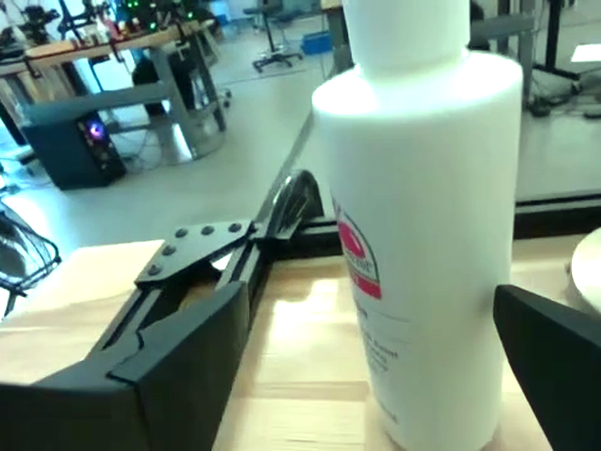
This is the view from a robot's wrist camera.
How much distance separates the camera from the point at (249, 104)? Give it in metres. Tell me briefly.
Around 3.86 m.
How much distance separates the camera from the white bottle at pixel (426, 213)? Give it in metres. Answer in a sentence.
I'd estimate 0.09 m.
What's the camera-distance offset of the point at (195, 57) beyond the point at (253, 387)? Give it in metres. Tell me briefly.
2.98 m behind.
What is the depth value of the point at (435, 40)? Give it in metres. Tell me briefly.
About 0.08 m.
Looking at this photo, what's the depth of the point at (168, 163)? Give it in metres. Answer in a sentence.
Its depth is about 3.01 m.
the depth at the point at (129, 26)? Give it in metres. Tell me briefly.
About 2.81 m.
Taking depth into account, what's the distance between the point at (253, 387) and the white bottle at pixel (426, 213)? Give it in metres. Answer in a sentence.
They're about 0.14 m apart.
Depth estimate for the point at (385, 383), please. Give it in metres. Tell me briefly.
Approximately 0.13 m.
